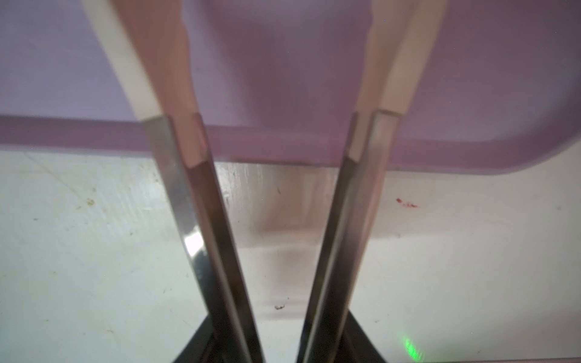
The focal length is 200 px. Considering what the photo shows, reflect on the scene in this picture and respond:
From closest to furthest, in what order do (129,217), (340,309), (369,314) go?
(340,309), (129,217), (369,314)

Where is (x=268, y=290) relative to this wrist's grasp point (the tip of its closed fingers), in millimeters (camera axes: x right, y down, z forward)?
(-9, 17, 41)

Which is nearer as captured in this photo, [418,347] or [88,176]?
[88,176]

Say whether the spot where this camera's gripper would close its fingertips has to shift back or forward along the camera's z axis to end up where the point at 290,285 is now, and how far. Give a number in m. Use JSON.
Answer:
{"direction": "forward", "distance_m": 0.039}

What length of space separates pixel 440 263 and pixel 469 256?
1.7 cm

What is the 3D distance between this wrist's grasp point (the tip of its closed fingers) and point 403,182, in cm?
7.9

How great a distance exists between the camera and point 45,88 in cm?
8.0

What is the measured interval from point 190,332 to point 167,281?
0.053 m

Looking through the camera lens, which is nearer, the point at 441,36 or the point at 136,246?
the point at 441,36

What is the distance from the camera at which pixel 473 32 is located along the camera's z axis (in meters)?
0.076

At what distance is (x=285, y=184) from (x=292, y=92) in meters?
0.040

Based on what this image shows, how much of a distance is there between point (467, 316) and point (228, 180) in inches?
7.71

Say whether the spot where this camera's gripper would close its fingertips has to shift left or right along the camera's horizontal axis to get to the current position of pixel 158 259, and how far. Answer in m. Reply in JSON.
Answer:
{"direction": "left", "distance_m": 0.076}

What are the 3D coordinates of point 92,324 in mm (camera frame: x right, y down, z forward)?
(-140, 99, 150)

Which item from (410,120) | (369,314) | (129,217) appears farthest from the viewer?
(369,314)

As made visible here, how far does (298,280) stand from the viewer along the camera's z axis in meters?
0.132

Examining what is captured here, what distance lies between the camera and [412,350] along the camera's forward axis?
0.173 m

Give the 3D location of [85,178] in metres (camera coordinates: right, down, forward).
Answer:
(-0.096, -0.001, 0.099)

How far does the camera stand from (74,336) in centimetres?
15.6

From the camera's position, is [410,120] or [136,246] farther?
[136,246]

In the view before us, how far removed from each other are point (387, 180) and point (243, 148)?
0.072 meters

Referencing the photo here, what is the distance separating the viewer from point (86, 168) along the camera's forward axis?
0.097 meters

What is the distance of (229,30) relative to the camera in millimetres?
74

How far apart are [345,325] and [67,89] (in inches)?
5.39

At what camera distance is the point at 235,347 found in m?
0.065

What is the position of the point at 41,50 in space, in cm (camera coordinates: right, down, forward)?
(-8.9, -4.5, 7.5)

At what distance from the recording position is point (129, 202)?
0.106m
